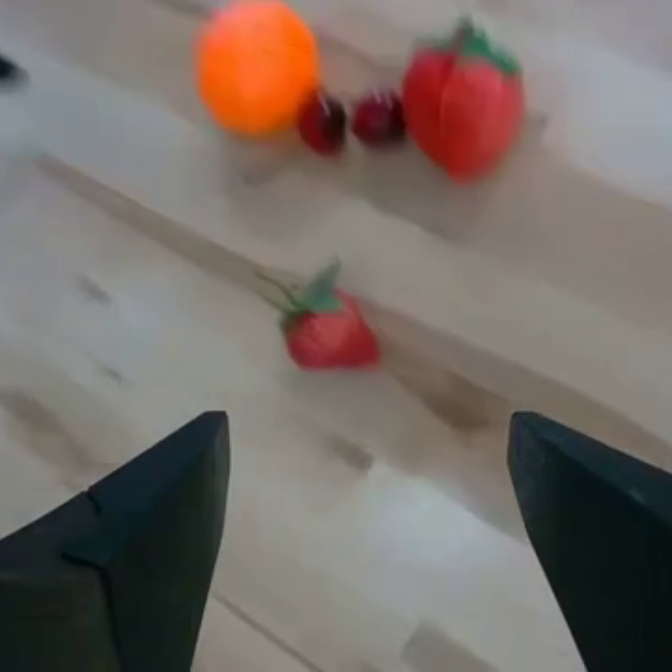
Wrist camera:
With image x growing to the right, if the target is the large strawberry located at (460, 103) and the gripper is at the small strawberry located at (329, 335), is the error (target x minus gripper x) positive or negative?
positive
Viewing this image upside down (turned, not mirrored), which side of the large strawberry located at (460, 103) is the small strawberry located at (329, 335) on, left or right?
right
